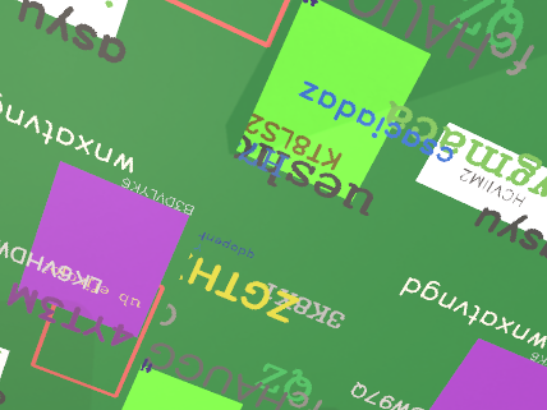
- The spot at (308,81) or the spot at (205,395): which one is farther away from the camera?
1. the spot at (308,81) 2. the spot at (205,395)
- 2. the spot at (205,395)
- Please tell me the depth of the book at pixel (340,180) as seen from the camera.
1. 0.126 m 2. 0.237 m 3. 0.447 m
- 1. 0.126 m
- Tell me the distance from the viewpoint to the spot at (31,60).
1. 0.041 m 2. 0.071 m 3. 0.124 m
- 3. 0.124 m
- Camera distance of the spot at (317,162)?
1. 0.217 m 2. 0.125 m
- 2. 0.125 m
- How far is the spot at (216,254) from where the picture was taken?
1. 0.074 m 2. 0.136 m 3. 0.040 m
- 2. 0.136 m
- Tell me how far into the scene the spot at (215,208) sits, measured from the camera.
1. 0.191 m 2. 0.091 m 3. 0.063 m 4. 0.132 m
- 4. 0.132 m
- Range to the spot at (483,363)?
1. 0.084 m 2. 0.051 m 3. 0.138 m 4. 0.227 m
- 3. 0.138 m
